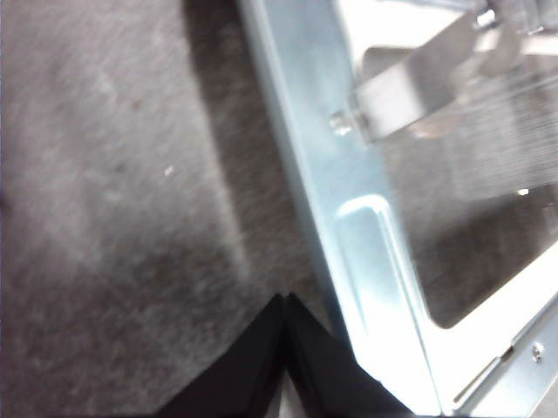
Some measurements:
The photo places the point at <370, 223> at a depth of 102 millimeters.
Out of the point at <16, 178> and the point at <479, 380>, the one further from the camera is the point at <479, 380>.
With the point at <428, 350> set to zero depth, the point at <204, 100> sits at 21 millimeters.
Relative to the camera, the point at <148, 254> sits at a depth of 111 millimeters.
